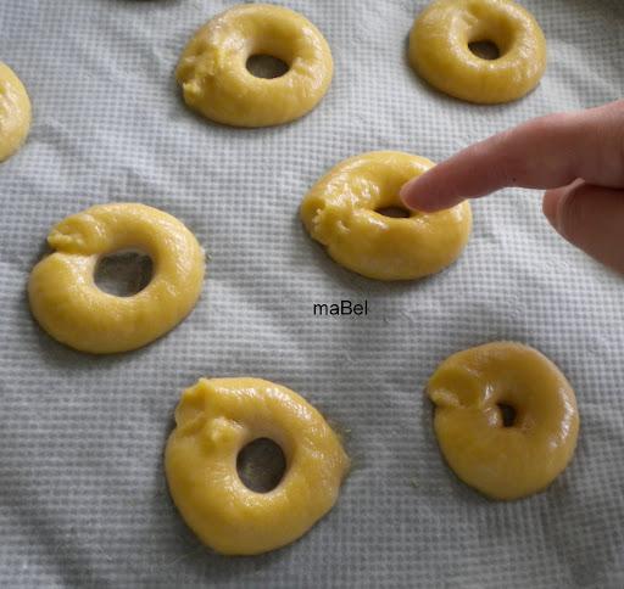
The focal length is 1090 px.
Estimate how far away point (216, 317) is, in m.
0.36
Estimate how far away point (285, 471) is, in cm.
34.2
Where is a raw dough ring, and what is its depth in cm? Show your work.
Position in the image: (218, 452)
Edge pixels: (182, 398), (313, 522)
Size in pixels = √((313 − 182)² + (522 − 398)²) = 180 px
True size ≈ 5.5 cm
Depth = focal length × true size / size in pixels = 1090 × 5.5 / 180 = 33.3 cm
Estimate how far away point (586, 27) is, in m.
0.44
